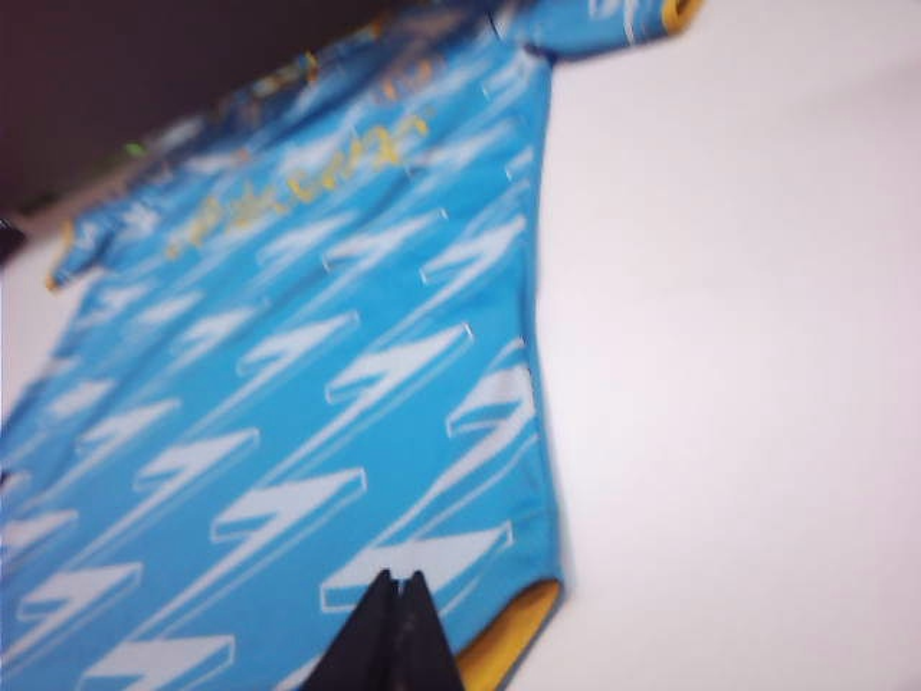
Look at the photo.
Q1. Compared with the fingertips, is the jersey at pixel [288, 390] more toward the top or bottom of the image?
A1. The jersey at pixel [288, 390] is nearer the top of the image than the fingertips.

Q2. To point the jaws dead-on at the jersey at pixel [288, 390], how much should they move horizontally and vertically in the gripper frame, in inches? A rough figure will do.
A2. It's 4 inches left and 6 inches down.

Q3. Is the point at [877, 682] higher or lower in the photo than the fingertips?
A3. In the photo, the point at [877, 682] appears lower than the fingertips.

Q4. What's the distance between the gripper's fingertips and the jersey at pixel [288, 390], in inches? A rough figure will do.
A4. Something like 12 inches.

